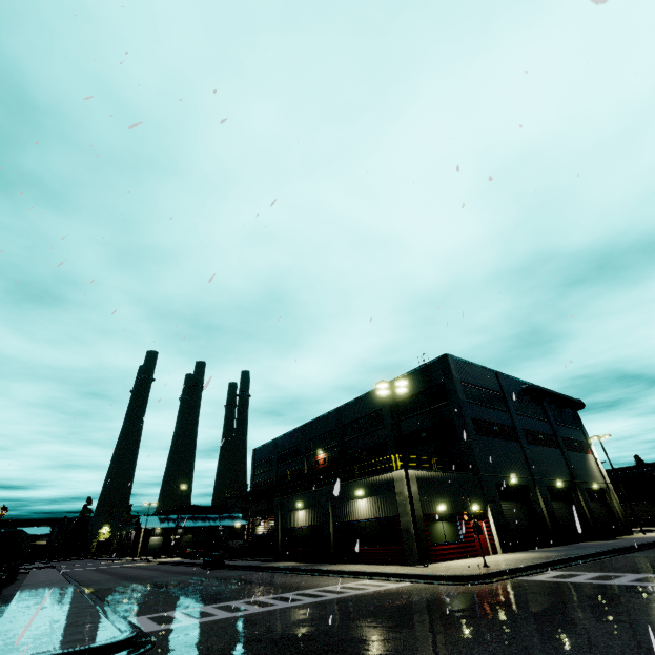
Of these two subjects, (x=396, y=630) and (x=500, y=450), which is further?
(x=500, y=450)

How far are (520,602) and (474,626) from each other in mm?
3081

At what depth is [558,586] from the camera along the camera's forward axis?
1159 centimetres

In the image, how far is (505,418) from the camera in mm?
31227

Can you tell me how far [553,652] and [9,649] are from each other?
34.6 feet

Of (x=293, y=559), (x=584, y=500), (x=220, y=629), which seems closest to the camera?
(x=220, y=629)

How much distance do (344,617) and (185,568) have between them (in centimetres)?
3258

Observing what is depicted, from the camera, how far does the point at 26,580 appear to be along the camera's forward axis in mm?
25745

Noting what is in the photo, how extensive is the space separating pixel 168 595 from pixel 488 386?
1143 inches

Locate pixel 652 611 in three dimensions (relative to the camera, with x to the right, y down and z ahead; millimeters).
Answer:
(7519, 6657, 7806)

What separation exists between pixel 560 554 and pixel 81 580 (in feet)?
112

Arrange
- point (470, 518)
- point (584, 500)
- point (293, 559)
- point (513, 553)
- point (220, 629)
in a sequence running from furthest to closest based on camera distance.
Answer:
point (584, 500)
point (293, 559)
point (513, 553)
point (470, 518)
point (220, 629)

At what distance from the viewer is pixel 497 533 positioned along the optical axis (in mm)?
22983

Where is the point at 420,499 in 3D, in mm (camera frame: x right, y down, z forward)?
(5670, 10804, 20636)

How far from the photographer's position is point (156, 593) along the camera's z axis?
53.3ft

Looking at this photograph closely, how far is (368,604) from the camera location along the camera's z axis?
419 inches

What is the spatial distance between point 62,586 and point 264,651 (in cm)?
2130

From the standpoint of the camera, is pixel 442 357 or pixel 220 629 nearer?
pixel 220 629

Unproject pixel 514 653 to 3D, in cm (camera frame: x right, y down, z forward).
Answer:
(322, 567, 578)

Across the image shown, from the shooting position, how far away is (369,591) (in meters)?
13.0

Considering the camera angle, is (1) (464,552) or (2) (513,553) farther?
(2) (513,553)

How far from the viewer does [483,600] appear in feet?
33.0

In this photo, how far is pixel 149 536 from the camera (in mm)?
76958
